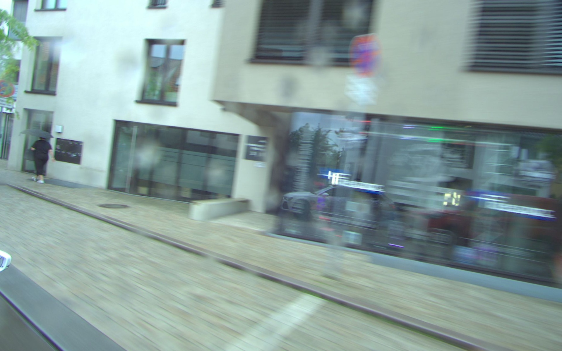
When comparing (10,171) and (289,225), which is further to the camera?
(10,171)

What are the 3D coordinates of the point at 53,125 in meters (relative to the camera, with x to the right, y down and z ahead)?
(-9.81, -2.38, 12.40)

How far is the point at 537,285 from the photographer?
16.6ft

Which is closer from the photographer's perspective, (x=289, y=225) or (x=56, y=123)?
(x=289, y=225)

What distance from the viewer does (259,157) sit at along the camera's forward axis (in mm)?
9730

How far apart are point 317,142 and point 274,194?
4442mm

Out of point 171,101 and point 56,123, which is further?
point 56,123

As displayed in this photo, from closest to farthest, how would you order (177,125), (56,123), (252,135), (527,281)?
(527,281), (252,135), (177,125), (56,123)

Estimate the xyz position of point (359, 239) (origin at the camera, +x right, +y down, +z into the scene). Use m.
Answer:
(1.71, 1.20, 6.39)

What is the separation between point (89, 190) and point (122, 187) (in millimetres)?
1645

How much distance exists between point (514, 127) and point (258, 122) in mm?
6297

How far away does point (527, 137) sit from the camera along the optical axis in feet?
18.0

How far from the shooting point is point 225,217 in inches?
316

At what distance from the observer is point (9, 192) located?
9063 millimetres

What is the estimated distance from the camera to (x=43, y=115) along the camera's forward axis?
12.8m

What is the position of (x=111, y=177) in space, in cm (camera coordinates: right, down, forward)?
(-688, -23, 1162)

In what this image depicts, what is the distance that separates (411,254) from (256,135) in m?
6.00

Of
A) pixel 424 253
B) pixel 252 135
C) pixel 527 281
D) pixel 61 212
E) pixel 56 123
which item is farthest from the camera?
pixel 56 123

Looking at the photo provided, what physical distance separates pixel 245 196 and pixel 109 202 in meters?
4.12

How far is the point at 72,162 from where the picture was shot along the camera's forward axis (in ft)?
39.7

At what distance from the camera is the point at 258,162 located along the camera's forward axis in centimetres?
976

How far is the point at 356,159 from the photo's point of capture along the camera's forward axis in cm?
600

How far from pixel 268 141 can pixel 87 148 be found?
788 cm
